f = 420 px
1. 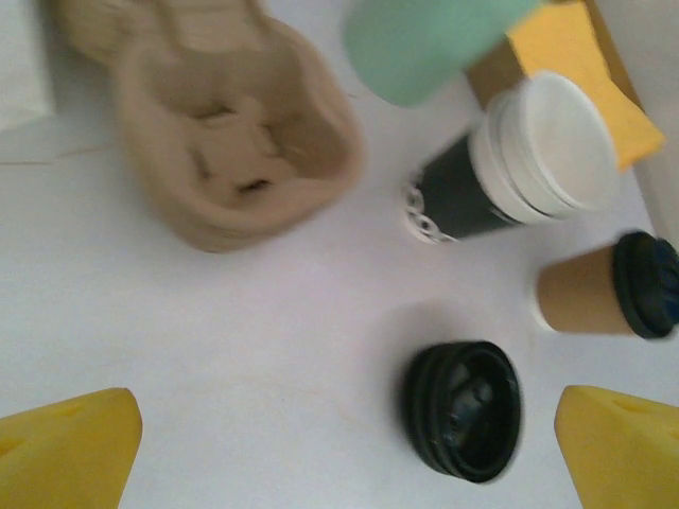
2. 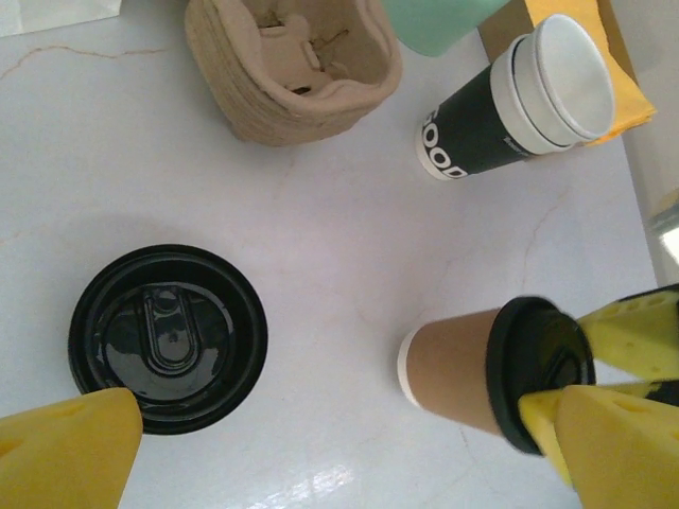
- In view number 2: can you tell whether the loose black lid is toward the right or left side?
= left
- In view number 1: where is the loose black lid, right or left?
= right
